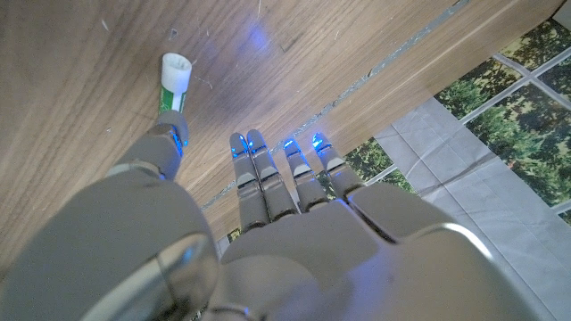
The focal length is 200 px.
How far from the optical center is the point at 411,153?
46.3cm

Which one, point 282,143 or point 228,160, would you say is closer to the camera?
point 228,160

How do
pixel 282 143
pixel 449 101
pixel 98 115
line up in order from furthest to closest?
pixel 449 101, pixel 282 143, pixel 98 115

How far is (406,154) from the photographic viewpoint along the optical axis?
0.468 metres

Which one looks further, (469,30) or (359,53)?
(469,30)

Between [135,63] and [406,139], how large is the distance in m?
0.519

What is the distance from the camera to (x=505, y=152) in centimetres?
38.5

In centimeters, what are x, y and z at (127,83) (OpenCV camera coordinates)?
(-11.5, -5.6, 14.9)

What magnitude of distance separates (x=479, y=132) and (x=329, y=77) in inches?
15.16

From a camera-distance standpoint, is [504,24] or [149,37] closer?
[149,37]

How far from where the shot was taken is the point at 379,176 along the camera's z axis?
49.0 centimetres

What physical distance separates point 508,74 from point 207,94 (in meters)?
0.572

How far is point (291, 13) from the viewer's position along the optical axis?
0.160 meters

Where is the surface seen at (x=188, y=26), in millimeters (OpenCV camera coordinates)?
(-63, -87, 136)

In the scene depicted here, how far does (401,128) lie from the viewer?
0.482 meters

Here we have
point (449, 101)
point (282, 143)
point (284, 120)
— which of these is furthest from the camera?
point (449, 101)

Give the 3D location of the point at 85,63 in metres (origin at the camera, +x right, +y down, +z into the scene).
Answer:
(-0.126, -0.060, 0.129)

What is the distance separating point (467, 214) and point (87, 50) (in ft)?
1.918

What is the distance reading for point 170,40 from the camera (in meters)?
0.139

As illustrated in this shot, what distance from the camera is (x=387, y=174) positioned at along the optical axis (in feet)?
1.578

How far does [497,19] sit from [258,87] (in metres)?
0.385

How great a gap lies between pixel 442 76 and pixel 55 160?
57.5 centimetres

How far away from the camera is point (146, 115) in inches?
7.01
